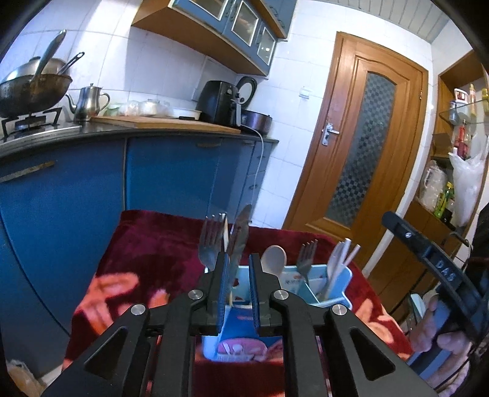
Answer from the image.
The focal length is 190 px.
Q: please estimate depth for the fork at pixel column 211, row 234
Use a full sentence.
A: The fork at pixel column 211, row 234 has a depth from the camera of 17.3 cm.
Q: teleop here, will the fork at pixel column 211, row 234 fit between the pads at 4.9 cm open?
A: yes
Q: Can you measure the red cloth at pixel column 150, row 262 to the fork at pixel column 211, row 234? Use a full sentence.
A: The distance from the red cloth at pixel column 150, row 262 to the fork at pixel column 211, row 234 is 19.1 cm.
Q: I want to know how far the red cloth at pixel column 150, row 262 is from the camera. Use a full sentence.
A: The distance from the camera to the red cloth at pixel column 150, row 262 is 29.4 cm.
